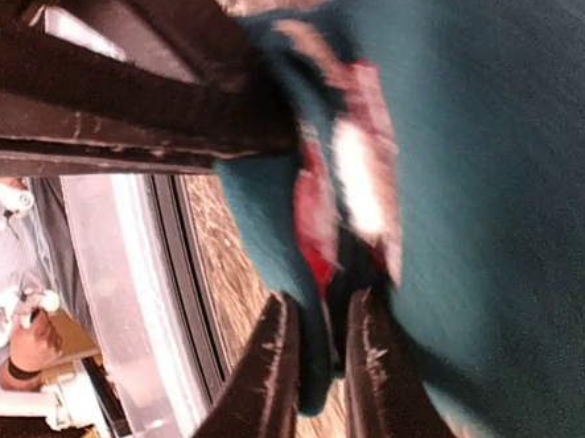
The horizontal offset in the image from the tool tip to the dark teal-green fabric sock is 28 millimetres to the right.
